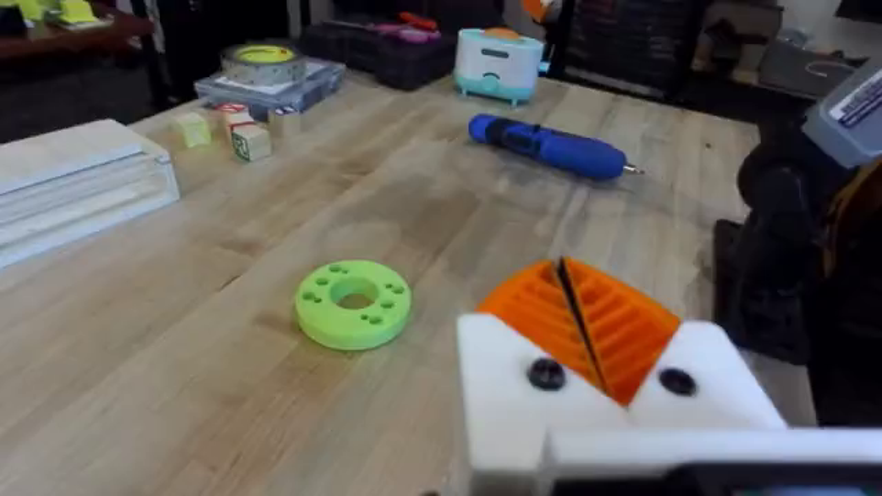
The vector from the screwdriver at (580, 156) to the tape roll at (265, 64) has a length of 43.7 centimetres.
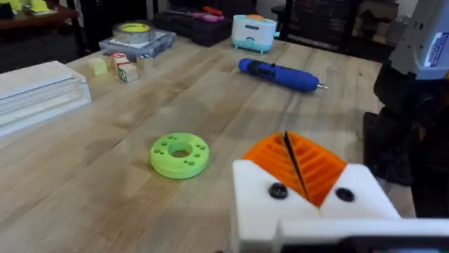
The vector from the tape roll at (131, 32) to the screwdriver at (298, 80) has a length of 45.1 centimetres.
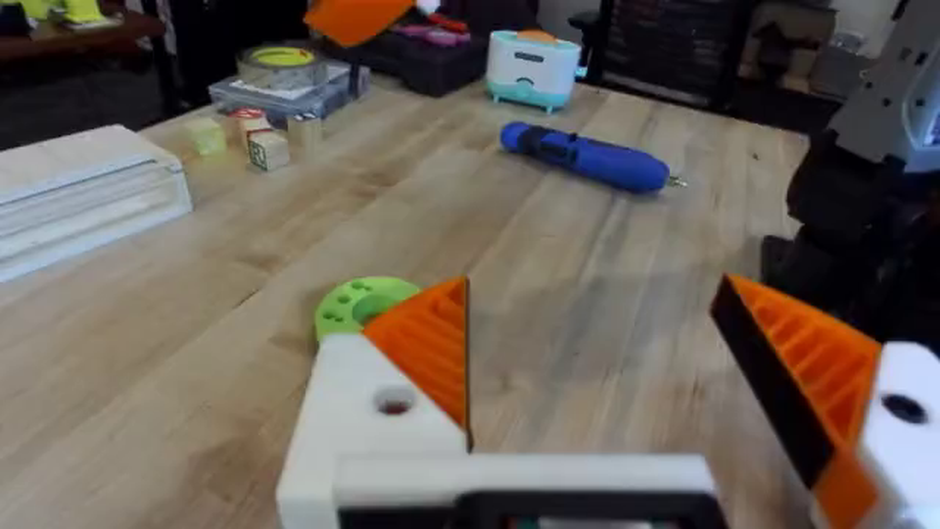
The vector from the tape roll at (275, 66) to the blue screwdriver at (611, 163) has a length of 43.4 centimetres.
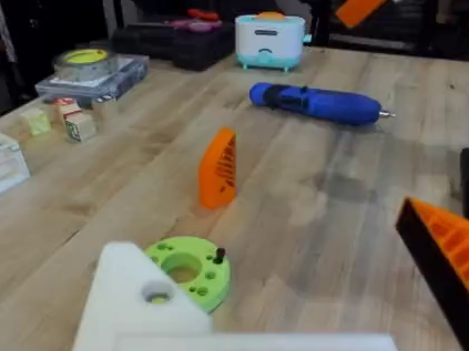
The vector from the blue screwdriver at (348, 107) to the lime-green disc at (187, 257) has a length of 35.9 centimetres.
